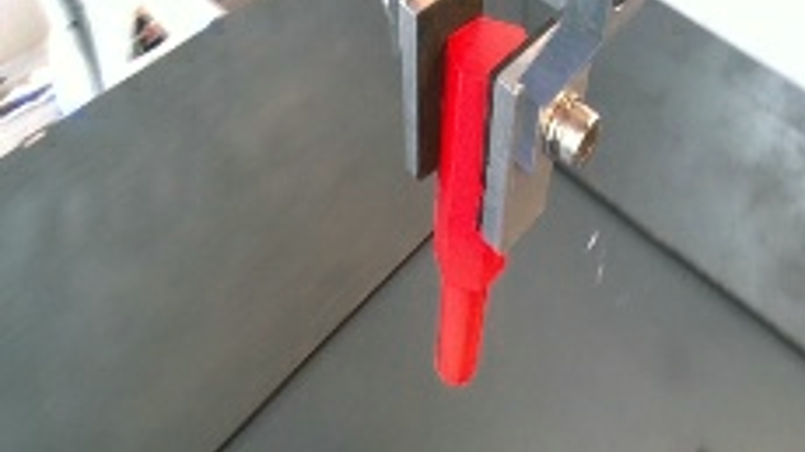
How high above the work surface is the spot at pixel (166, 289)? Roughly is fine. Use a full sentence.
Relative to the work surface, the height of the spot at pixel (166, 289) is 80 mm.
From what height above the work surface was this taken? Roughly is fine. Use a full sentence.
The lens's height over the work surface is 393 mm.
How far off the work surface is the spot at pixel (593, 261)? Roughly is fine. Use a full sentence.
Measured up from the work surface, the spot at pixel (593, 261) is at 0 mm.
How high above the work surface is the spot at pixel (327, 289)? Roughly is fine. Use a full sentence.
Measured up from the work surface, the spot at pixel (327, 289) is at 25 mm.
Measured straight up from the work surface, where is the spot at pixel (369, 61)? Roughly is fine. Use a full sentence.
Relative to the work surface, the height of the spot at pixel (369, 61) is 106 mm.
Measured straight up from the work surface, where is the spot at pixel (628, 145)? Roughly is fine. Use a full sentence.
The spot at pixel (628, 145) is 39 mm above the work surface.
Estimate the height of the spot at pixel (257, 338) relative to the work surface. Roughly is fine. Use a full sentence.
The spot at pixel (257, 338) is 32 mm above the work surface.
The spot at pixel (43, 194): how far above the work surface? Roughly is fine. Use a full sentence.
Relative to the work surface, the height of the spot at pixel (43, 194) is 142 mm.
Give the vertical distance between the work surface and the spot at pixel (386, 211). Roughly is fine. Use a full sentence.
Relative to the work surface, the height of the spot at pixel (386, 211) is 33 mm.
